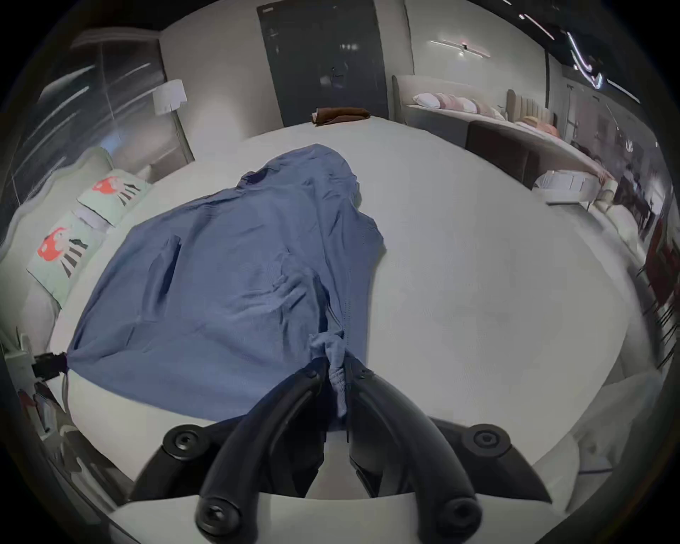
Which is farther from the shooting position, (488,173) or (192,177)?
(192,177)

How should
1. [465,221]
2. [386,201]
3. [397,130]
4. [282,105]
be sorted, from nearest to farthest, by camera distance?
[465,221] → [386,201] → [397,130] → [282,105]

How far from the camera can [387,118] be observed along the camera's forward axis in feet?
7.448

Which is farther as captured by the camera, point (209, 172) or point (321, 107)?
point (321, 107)

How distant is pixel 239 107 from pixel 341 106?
1.333 meters

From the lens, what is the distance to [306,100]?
193.0 cm

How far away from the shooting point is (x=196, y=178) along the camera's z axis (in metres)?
0.547

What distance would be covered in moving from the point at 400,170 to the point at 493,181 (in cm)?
18.5

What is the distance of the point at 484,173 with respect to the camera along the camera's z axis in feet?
0.985

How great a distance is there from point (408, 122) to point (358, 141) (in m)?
2.359

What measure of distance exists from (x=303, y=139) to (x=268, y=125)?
221.9 cm

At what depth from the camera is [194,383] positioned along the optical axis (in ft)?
0.413

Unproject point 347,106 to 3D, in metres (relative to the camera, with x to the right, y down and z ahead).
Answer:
(0.095, -2.215, 2.076)

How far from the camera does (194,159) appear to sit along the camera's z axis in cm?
200.8

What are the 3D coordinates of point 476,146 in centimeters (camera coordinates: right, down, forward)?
(105.2, -97.7, 111.7)

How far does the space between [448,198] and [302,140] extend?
0.559m

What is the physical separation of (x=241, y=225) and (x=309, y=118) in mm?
2743

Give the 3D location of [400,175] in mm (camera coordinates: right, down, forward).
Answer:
(99, -161, 297)

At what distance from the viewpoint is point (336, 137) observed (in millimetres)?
534

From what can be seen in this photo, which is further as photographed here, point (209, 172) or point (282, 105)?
point (282, 105)

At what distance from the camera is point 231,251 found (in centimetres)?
21.7

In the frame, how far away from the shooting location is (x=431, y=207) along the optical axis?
232 mm

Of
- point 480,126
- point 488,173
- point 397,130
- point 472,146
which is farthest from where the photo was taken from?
point 472,146
